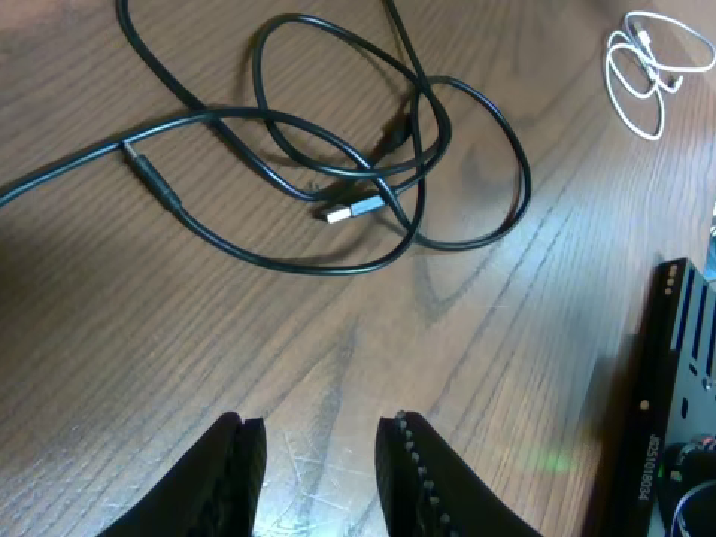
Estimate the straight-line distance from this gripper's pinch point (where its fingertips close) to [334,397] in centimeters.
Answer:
12.8

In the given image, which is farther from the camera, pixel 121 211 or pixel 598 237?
pixel 598 237

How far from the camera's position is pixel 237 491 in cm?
8.6

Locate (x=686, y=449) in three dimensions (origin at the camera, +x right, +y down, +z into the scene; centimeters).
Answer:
(20.1, 11.1, 31.0)

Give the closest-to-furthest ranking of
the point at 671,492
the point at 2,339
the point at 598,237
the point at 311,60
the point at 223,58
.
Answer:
1. the point at 2,339
2. the point at 223,58
3. the point at 311,60
4. the point at 671,492
5. the point at 598,237

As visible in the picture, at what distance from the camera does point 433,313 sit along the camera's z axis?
26.9cm

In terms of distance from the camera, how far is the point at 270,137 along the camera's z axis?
23.8 cm

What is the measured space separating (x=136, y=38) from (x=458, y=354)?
0.735 ft

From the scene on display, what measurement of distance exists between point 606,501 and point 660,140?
1.210 feet

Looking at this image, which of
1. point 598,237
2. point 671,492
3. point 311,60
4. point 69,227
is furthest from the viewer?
point 598,237

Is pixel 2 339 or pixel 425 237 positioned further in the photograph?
pixel 425 237

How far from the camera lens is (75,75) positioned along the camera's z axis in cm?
19.0

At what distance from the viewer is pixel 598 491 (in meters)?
0.31

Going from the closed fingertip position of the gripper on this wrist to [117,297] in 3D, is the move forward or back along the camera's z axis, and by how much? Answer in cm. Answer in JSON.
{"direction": "forward", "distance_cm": 8.3}

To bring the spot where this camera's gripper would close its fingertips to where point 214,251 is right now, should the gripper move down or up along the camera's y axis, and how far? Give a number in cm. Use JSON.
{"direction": "up", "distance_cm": 4.1}

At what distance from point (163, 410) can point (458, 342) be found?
0.531 ft

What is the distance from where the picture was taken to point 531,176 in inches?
14.19

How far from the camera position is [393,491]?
0.09 metres

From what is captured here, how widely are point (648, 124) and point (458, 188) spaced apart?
0.31 meters

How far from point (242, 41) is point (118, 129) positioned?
0.09m

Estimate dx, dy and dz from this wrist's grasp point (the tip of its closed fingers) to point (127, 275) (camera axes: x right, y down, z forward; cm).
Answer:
(-8.2, -3.1, 8.7)

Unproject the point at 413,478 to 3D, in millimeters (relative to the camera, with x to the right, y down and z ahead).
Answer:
(9, 33, 78)

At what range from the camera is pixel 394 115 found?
0.29 metres

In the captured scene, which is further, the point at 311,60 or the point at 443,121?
the point at 443,121

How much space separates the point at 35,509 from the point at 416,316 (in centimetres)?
18.4

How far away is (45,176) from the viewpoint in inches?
6.79

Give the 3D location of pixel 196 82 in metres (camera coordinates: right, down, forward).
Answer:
(-0.076, -0.087, 0.222)
